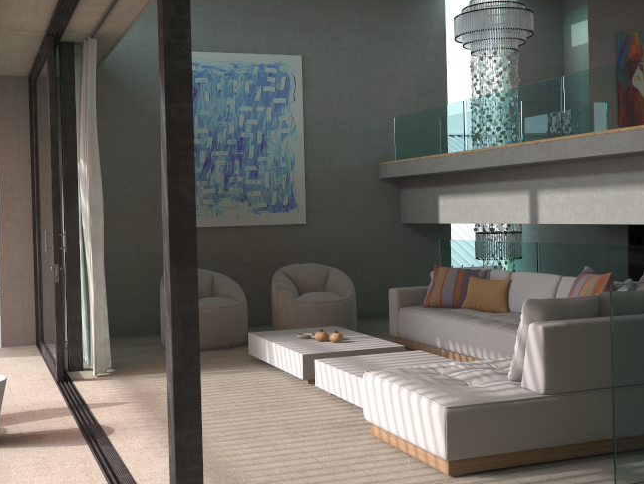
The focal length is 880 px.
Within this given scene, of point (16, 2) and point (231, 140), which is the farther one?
point (231, 140)

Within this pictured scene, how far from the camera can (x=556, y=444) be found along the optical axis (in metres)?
4.74

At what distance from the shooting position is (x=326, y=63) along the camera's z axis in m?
10.9

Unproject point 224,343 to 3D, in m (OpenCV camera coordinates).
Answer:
(-0.99, 1.03, 8.92)

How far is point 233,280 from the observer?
377 inches

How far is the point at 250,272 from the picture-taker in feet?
34.6

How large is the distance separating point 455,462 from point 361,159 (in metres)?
6.86

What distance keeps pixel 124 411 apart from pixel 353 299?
3773 mm

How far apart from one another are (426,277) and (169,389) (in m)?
7.90

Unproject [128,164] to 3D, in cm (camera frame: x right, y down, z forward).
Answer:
(-222, -89, 997)

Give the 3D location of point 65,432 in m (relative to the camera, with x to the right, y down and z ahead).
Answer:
(-1.67, 1.24, 5.70)

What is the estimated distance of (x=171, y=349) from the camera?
12.2 ft

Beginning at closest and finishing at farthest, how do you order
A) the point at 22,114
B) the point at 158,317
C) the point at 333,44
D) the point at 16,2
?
the point at 16,2, the point at 22,114, the point at 158,317, the point at 333,44

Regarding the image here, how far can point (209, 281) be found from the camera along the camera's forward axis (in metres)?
9.52

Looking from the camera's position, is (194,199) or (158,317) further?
(158,317)

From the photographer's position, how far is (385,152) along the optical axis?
36.7ft

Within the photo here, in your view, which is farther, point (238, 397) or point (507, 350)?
point (507, 350)

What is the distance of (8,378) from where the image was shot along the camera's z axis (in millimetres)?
7659

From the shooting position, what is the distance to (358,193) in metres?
11.1

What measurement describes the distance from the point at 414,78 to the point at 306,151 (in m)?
1.77

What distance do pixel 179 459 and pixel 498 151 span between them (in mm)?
5728

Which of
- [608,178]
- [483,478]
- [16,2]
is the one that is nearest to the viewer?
[483,478]

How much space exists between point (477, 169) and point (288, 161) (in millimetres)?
2444
